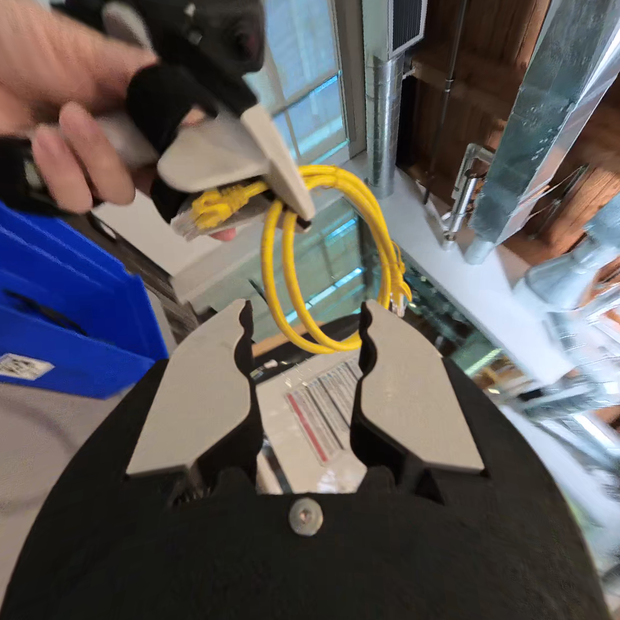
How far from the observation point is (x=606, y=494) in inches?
112.60

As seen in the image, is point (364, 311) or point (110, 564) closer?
point (110, 564)

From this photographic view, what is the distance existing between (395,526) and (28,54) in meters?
0.207

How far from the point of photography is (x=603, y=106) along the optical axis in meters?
1.887

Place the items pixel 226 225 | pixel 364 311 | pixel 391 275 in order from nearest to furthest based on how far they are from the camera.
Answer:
pixel 364 311, pixel 226 225, pixel 391 275

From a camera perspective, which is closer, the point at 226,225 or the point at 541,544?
the point at 541,544

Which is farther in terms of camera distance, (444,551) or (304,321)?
(304,321)

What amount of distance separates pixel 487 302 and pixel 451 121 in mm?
1860

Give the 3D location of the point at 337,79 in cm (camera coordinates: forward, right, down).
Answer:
(299.7, 27.9, -235.7)

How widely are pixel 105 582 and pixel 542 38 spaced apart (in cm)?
220.4

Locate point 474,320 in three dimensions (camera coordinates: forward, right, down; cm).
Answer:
(273.4, 157.5, 10.3)

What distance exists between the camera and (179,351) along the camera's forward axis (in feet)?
0.309

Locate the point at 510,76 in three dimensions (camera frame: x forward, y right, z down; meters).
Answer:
(2.183, 1.497, -1.743)

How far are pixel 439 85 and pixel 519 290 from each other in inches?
74.74

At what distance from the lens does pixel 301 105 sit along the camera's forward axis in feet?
9.849

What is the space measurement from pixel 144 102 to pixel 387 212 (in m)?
3.605

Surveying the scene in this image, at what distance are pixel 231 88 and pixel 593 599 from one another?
191 millimetres

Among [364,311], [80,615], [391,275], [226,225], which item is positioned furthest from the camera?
[391,275]

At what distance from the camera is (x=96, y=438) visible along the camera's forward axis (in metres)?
0.067

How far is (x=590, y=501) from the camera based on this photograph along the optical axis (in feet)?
9.677

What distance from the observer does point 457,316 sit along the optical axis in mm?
3568

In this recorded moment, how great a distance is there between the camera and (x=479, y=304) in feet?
8.983

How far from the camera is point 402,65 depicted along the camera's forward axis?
238.0 centimetres
